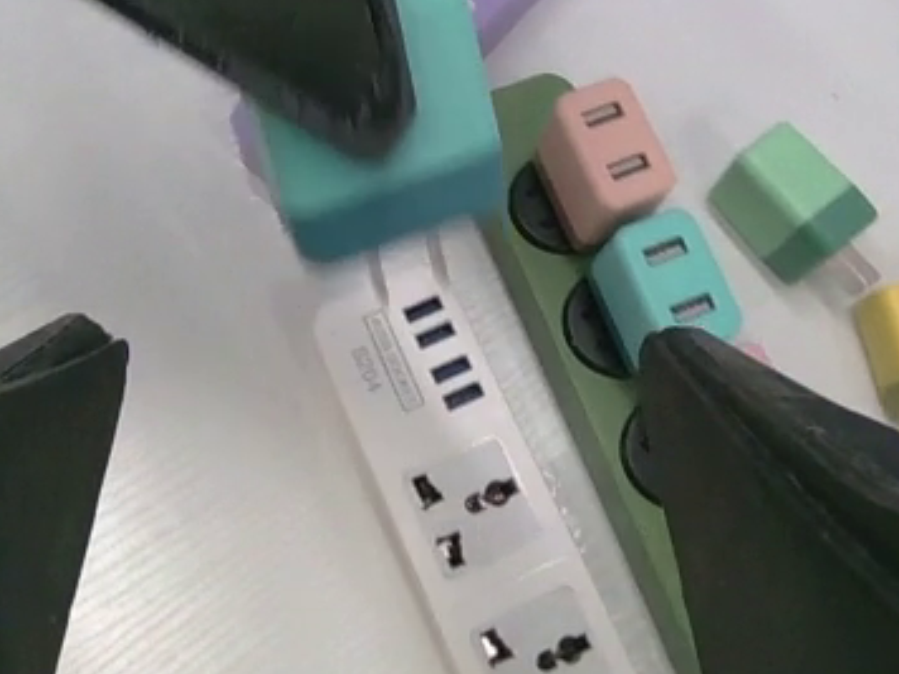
**i'm wondering: would 2.4 in forward leave the fingertips short of the green plug at x=791, y=205? Reply YES or NO.**
YES

**If the gripper's fingertips can go 3 in, is the teal plug at x=657, y=273 close enough to reach in a straight line? Reply YES or NO.**
NO

**Determine whether the gripper fingers lie to the left or right of the green plug at x=791, y=205 in image coordinates.**
left

